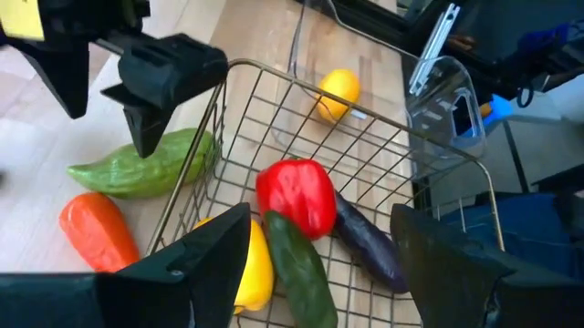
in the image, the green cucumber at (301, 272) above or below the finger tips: below
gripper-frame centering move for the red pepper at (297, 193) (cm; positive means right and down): [-0.9, +5.9]
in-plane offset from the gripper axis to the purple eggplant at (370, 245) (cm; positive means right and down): [+7.3, +13.6]
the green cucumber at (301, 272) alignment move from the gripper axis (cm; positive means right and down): [-0.5, +10.4]
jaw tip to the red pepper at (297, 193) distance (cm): 15.8
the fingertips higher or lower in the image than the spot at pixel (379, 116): lower
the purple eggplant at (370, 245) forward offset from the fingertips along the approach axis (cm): 17.7
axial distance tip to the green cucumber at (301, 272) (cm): 9.5
